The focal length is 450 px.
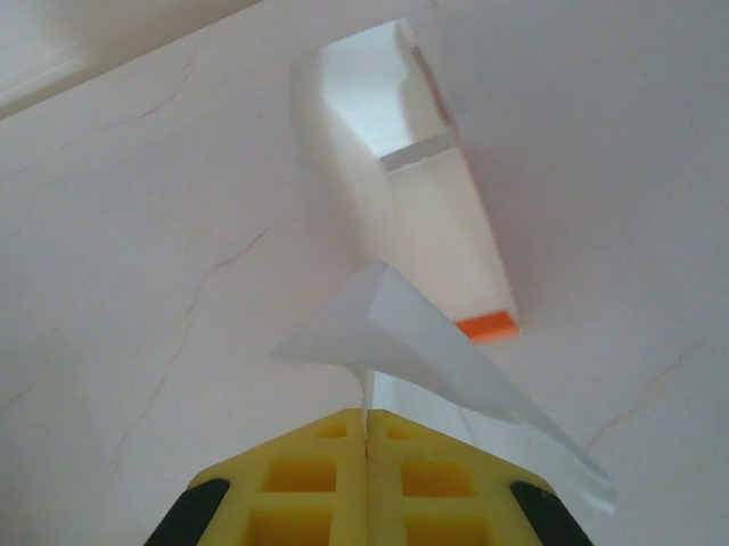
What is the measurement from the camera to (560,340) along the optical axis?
257mm

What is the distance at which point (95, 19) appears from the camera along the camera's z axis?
382mm

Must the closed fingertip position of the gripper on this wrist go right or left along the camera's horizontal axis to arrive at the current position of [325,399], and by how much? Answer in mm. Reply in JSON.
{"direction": "left", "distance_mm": 25}

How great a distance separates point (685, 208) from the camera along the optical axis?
0.839 ft

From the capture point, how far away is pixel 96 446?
324 millimetres

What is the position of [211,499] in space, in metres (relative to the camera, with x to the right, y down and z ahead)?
(-0.020, 0.030, 0.059)

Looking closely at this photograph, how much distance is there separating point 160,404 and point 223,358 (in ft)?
0.19

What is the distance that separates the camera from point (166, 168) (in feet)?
1.21

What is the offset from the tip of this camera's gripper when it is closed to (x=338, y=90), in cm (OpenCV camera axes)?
(-1.2, -11.7, 10.8)

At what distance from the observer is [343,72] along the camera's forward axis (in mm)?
199

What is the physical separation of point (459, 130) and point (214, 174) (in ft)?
0.63

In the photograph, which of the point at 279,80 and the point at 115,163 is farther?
the point at 115,163

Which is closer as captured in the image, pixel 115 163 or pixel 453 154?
pixel 453 154

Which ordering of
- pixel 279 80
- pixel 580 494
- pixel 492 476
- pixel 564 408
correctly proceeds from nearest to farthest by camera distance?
pixel 492 476 → pixel 580 494 → pixel 564 408 → pixel 279 80

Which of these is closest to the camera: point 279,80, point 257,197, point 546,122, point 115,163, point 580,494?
point 580,494

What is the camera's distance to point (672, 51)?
0.918 feet

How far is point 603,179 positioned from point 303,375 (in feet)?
0.74

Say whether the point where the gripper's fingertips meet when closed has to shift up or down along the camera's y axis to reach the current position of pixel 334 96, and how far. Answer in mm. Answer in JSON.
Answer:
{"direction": "up", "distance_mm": 114}

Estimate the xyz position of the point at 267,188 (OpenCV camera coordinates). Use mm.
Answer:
(-72, -64, 338)

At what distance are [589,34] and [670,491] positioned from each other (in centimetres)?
28.1

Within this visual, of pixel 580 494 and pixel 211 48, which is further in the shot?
pixel 211 48

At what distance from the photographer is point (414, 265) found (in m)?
0.29

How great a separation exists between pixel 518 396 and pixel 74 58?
0.47m

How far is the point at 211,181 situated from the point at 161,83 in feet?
0.40

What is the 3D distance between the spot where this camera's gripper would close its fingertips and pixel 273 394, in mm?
217

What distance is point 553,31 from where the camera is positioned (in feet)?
1.00

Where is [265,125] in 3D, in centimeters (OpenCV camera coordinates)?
(-7.6, -11.7, 35.3)
